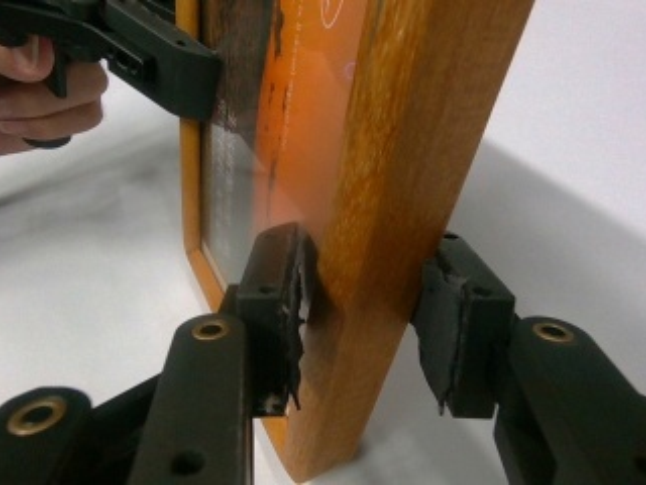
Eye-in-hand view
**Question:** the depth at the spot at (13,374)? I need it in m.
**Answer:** 0.200

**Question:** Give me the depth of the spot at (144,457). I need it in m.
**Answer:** 0.046

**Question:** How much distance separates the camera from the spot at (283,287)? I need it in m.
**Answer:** 0.076

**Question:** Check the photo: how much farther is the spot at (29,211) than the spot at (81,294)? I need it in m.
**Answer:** 0.065

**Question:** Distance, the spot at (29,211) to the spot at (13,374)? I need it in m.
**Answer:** 0.133

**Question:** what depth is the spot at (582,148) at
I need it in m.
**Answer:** 0.204

